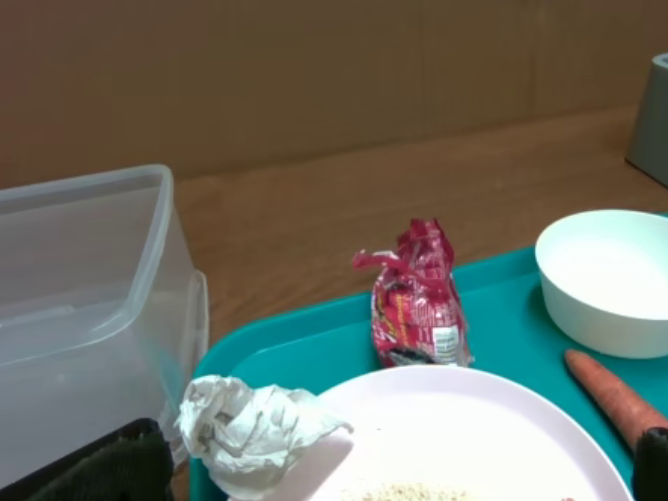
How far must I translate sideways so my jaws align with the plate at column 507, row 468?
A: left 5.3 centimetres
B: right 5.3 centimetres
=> B: right 5.3 centimetres
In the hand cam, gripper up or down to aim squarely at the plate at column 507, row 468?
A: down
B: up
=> A: down
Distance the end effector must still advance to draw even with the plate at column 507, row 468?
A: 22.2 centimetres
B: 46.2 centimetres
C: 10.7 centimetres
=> C: 10.7 centimetres
